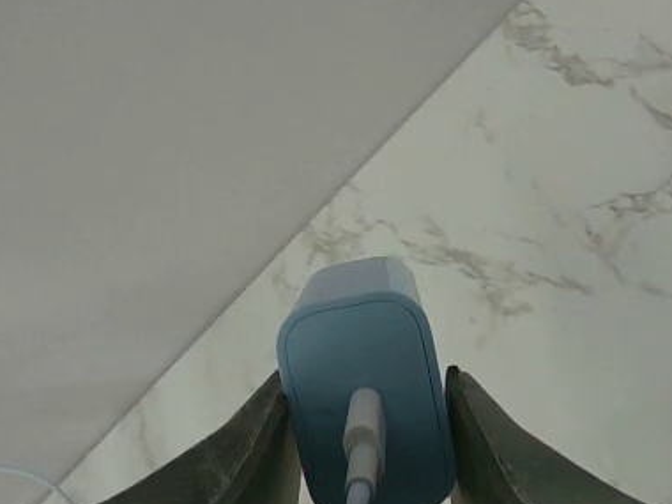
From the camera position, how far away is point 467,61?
1.091 feet

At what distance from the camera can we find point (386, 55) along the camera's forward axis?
321mm

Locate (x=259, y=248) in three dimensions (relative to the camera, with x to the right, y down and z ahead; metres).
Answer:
(-0.046, -0.002, 0.429)

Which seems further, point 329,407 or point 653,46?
point 653,46

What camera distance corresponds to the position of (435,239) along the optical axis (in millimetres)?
332

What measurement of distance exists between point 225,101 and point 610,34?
168 millimetres

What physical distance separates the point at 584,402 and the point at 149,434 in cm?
38.5

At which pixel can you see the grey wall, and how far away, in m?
(87, 76), 0.292 m

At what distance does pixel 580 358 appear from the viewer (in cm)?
26.3

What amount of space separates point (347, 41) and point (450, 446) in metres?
0.226

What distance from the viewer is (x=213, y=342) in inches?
19.17

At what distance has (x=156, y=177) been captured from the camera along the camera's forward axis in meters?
0.354

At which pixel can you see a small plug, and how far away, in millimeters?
(366, 434), 112 millimeters

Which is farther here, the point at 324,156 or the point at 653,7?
the point at 324,156

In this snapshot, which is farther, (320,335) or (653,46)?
(653,46)

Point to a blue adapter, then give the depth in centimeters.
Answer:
(363,335), 12.3 centimeters

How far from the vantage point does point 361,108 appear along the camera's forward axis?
347mm

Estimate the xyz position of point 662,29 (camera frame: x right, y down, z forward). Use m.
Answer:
(0.123, -0.084, 0.255)

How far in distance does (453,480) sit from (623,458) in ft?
0.489

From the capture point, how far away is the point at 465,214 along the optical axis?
32.0 cm
